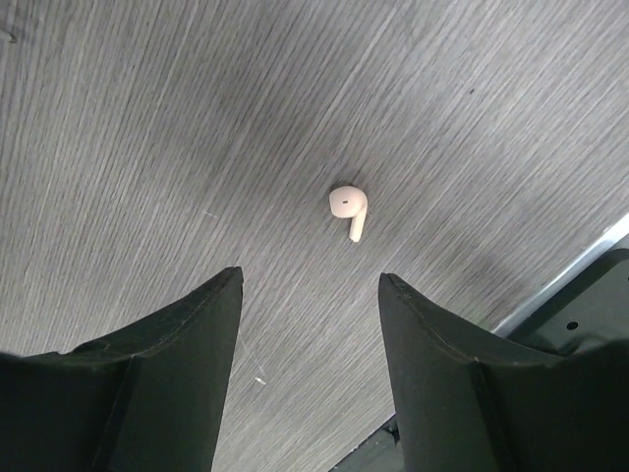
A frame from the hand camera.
Question: L/R offset to the earbud from the tips in millimetres? No need to be exact.
Answer: right by 18

Question: How far does the arm still need to advance before the fingertips are even with the earbud in millimetres? No need to be exact. Just the number.
Answer: 46

